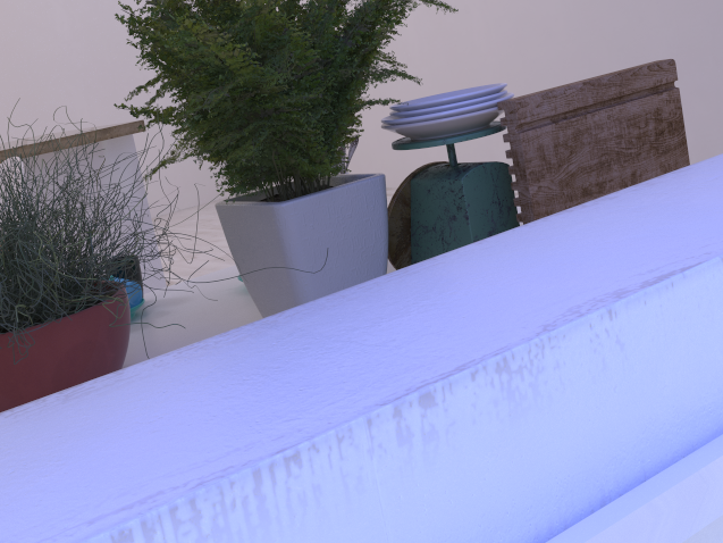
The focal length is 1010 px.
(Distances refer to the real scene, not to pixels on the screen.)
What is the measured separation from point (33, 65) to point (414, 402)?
714 centimetres

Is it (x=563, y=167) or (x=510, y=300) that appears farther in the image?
(x=563, y=167)

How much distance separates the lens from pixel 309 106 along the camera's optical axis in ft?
3.80

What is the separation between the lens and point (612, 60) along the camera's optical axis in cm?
506

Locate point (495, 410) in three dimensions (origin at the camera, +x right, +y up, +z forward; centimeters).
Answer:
(6, -6, 44)

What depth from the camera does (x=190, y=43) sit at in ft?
3.25

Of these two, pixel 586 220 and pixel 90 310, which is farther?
pixel 90 310

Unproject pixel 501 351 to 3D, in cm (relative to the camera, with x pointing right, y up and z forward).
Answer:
(6, -3, 44)

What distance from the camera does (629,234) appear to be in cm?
61

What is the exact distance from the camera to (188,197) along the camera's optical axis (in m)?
7.79

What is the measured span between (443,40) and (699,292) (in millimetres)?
5627

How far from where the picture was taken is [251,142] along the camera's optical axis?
1.12 meters

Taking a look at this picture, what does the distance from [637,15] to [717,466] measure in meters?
4.70

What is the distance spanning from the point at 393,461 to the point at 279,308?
82cm

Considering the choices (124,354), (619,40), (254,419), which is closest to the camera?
(254,419)

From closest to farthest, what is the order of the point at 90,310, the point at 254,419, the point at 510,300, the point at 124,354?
the point at 254,419 < the point at 510,300 < the point at 90,310 < the point at 124,354

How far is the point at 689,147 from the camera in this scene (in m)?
4.86

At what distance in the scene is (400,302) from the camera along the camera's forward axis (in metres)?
0.55

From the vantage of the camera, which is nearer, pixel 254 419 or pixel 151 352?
pixel 254 419

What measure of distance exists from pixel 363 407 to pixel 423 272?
0.22 m

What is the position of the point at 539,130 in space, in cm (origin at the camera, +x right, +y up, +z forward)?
(20, 16, 116)

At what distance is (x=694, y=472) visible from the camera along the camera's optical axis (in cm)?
49

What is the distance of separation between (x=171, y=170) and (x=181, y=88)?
6.64 metres
